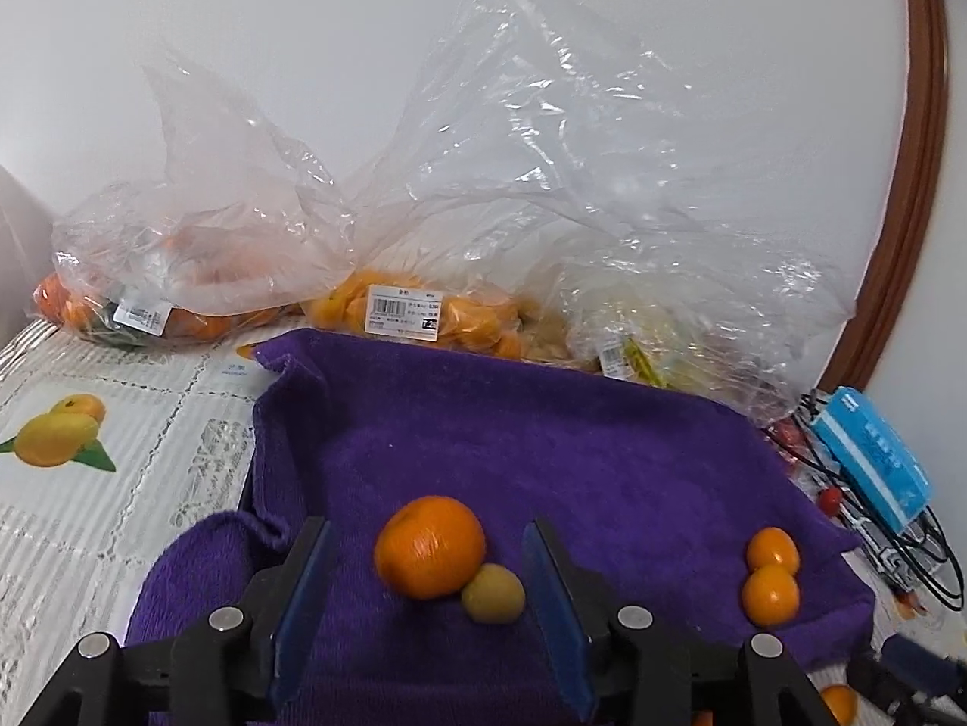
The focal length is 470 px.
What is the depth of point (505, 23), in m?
0.17
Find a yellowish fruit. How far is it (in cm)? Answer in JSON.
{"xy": [48, 440], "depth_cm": 19.3}
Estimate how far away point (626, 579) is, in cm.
20.4
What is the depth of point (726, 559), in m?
0.23
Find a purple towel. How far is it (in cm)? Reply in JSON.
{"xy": [657, 487], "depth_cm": 26.9}
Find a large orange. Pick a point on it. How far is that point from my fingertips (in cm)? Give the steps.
Where the fingertips would meet: at (429, 532), depth: about 13.1 cm
Large orange: at (430, 549), depth: about 16.0 cm
Ahead = object depth - fingertip depth = 16.0 - 13.1 = 2.9 cm
Right of the fingertips: about 0.1 cm
Down from the fingertips: about 1.4 cm
Total distance = sqrt(ahead^2 + right^2 + down^2) = sqrt(2.9^2 + 0.1^2 + 1.4^2) = 3.2 cm
